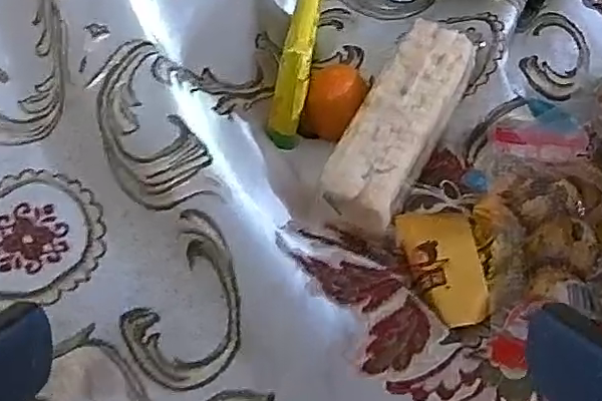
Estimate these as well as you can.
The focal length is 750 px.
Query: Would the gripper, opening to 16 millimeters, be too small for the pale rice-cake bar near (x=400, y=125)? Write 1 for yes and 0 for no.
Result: 1
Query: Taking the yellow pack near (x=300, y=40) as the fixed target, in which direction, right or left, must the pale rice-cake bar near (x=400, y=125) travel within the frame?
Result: left
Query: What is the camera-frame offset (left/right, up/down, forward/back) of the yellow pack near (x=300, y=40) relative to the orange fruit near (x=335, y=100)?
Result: left by 17 millimeters / up by 28 millimeters / back by 15 millimeters
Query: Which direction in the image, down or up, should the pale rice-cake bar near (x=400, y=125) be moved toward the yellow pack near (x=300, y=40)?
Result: up
